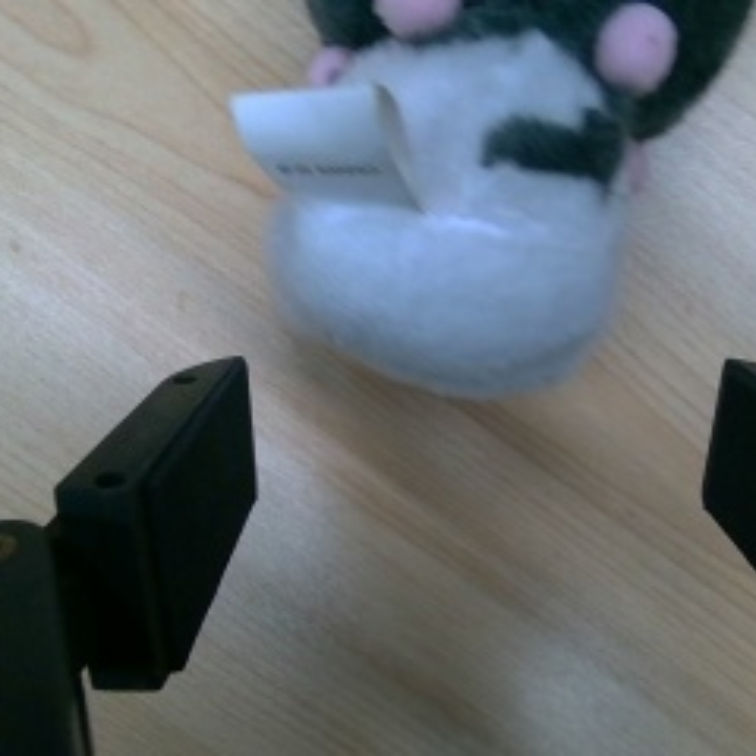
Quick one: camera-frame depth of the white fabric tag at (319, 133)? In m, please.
0.071 metres
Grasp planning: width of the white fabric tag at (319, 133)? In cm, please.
1.7 centimetres
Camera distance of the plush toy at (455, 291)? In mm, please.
83 millimetres
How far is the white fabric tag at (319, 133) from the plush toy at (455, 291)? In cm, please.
2.4 centimetres
